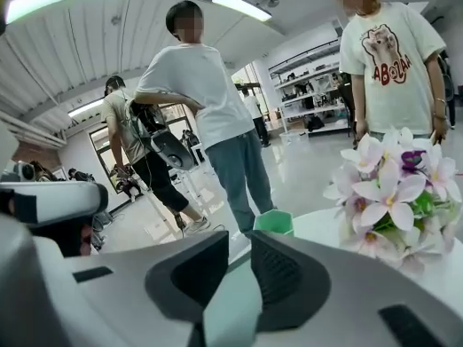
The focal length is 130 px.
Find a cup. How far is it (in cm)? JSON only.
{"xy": [275, 221], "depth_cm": 21.7}
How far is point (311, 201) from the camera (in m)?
1.16
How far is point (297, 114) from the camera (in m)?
2.84
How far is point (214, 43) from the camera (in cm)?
230.6
